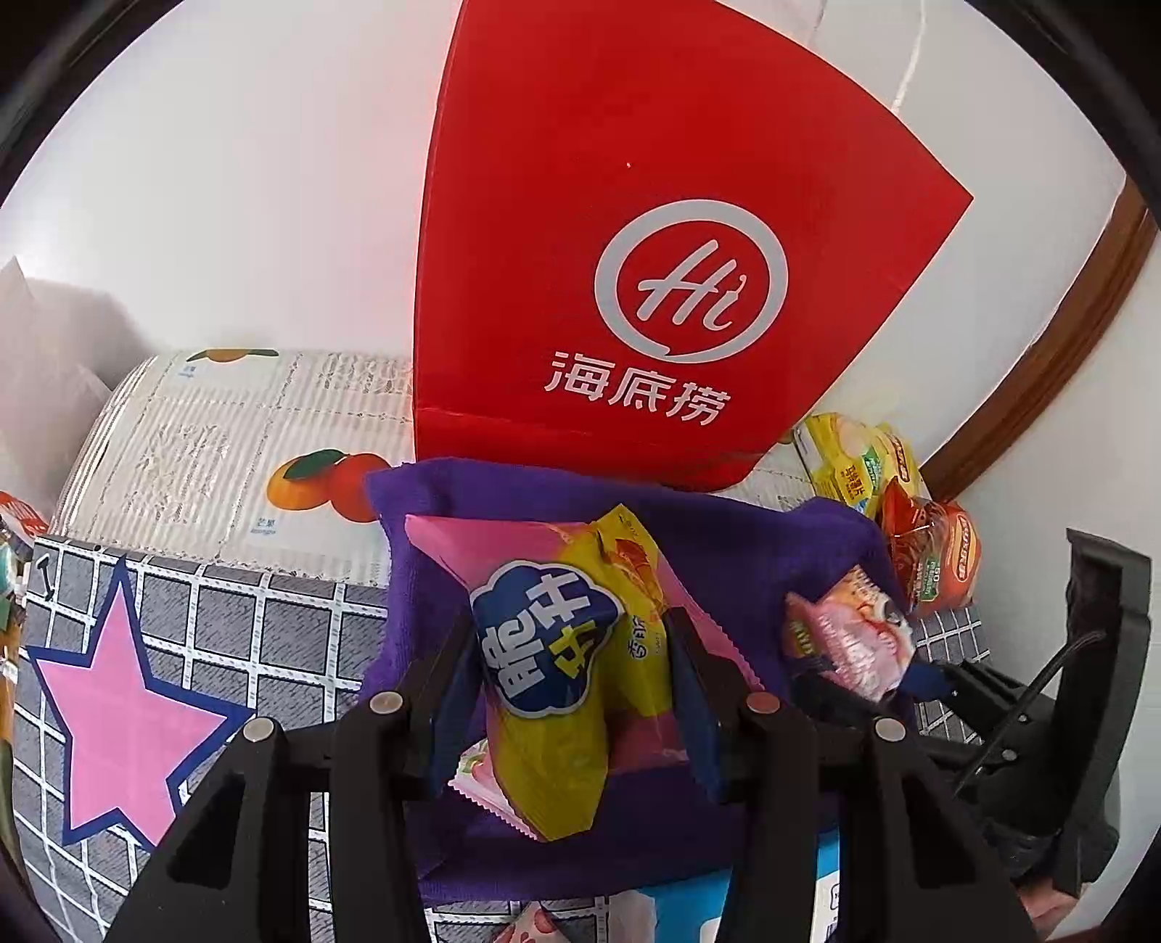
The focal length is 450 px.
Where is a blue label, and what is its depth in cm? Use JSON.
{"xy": [546, 620], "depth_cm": 9.7}
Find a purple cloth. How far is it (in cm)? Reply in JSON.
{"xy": [735, 555], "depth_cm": 27.7}
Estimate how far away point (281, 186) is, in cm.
18.0
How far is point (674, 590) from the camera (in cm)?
13.2
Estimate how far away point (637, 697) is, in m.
0.103
